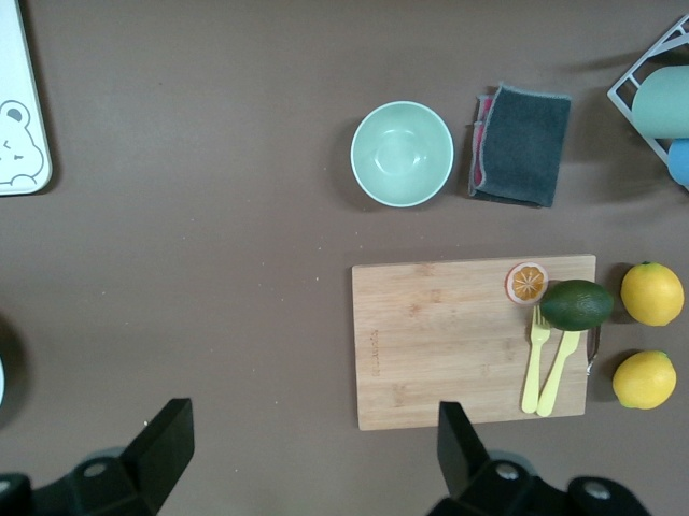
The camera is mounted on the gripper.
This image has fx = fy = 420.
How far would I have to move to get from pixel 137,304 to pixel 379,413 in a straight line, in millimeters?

363 millimeters or so.

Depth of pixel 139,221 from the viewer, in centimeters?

53.6 centimeters from the camera.

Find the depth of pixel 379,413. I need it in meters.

It's about 0.584 meters away.

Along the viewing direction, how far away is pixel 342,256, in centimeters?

Somewhere near 55.4 centimeters.

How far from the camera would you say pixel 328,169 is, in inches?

It's 21.0 inches away.

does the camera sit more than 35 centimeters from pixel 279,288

Yes.

